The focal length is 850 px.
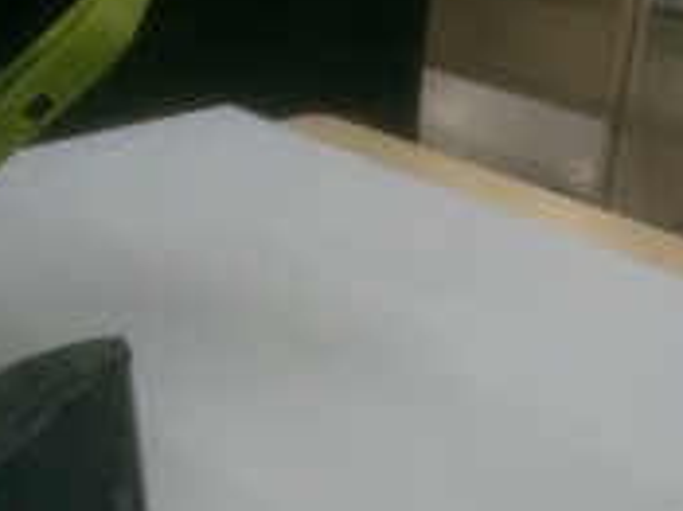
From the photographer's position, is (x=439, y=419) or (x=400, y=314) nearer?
(x=439, y=419)

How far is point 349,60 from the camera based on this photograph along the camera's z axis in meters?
1.573

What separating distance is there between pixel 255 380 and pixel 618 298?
19.9 cm

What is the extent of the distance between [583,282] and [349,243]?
0.449 ft

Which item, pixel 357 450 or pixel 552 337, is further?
pixel 552 337

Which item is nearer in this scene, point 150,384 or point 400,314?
point 150,384

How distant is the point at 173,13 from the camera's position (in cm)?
128.4

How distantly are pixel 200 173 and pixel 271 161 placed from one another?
5.0 cm

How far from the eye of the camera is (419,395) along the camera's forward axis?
363mm

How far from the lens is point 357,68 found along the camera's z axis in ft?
5.183

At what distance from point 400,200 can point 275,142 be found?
0.140 metres

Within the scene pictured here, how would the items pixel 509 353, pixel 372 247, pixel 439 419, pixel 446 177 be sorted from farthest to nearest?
pixel 446 177 > pixel 372 247 > pixel 509 353 > pixel 439 419

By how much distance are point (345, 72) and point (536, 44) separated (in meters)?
0.555

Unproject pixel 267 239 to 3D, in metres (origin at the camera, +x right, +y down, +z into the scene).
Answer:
(-0.041, -0.008, 0.503)

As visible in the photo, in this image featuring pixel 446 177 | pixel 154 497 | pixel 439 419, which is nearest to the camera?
pixel 154 497

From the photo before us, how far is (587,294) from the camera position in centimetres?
44.6

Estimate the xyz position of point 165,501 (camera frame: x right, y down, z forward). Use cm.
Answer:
(-6.1, 8.7, 30.6)

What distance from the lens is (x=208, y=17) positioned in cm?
134.2

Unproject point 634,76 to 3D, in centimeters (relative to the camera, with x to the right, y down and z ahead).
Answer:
(61.5, -37.8, 174.1)

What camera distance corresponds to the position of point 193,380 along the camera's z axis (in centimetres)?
37.5

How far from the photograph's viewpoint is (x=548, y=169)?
241.8 centimetres

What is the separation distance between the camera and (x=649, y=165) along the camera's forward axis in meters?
1.859

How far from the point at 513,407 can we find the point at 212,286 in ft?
0.574
